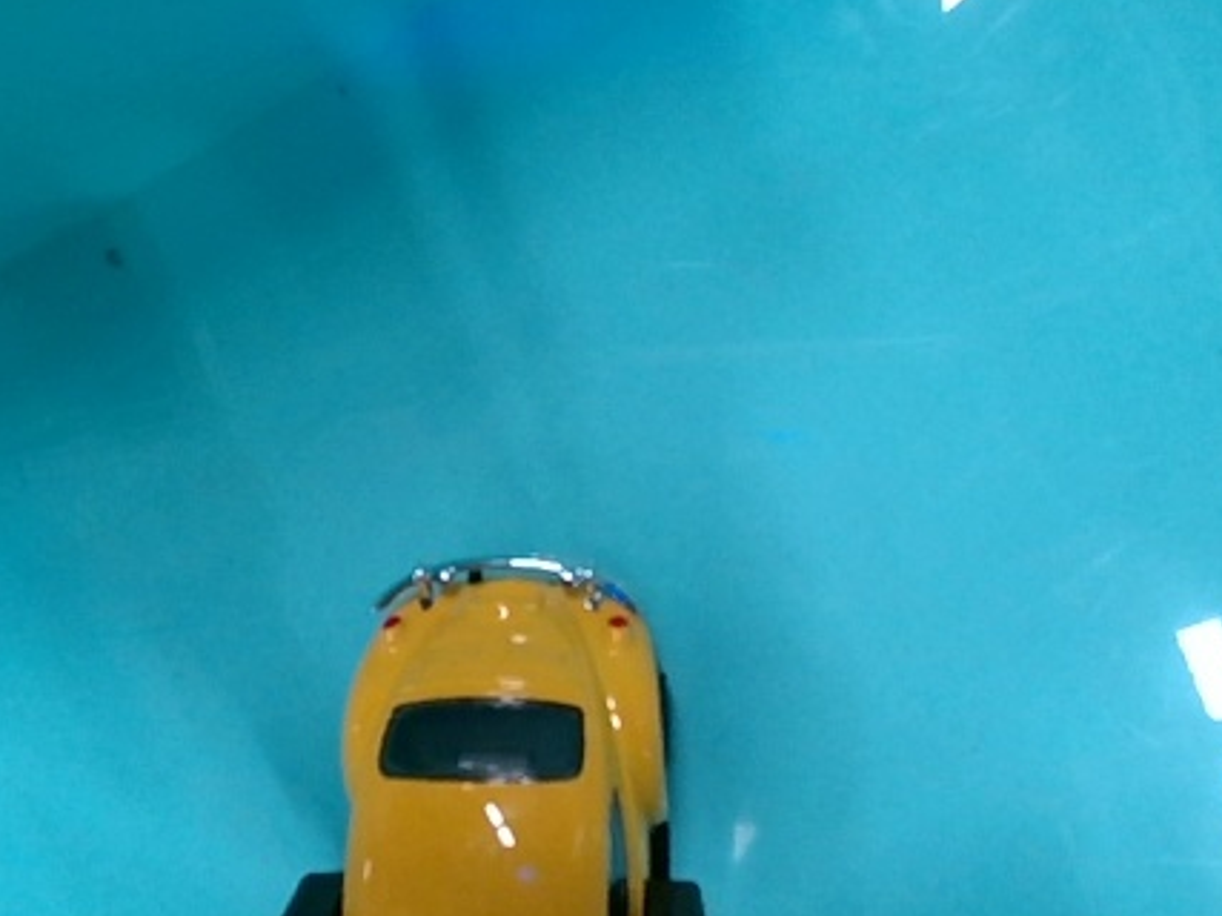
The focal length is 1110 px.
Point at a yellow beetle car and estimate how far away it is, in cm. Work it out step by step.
Pixel: (505, 742)
Edges: (344, 888), (642, 888)
Size in pixels = 642 - 344 = 298 px
Real size ≈ 3.8 cm
Depth = focal length · real size / size in pixels = 1110 · 3.8 / 298 = 14.2 cm
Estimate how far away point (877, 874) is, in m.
0.168
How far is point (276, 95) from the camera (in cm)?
17.0
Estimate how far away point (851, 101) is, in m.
0.153
